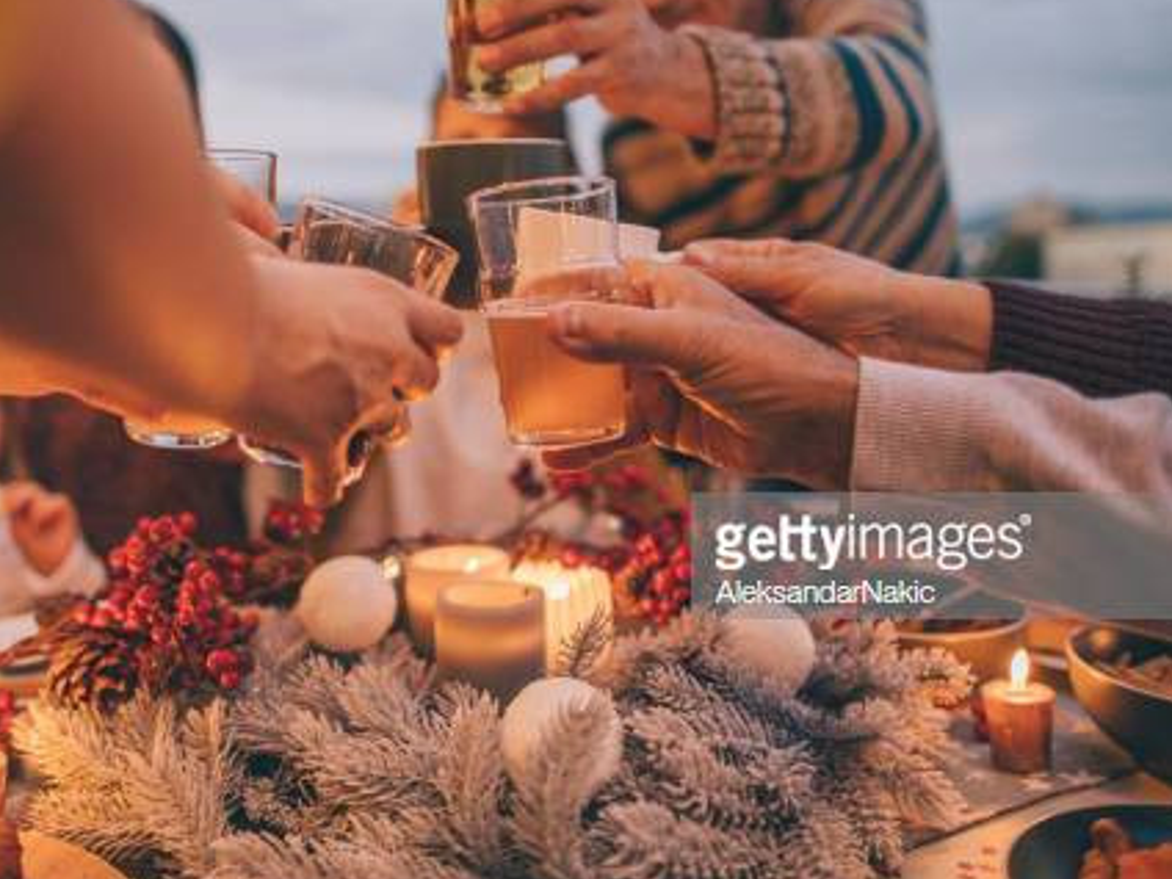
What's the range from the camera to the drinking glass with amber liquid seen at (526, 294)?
around 658 mm
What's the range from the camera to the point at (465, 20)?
around 830 mm
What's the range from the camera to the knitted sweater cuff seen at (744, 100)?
around 999 mm
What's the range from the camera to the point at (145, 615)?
around 625 mm
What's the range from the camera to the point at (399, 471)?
around 1360 mm
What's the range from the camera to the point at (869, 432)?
around 658 mm
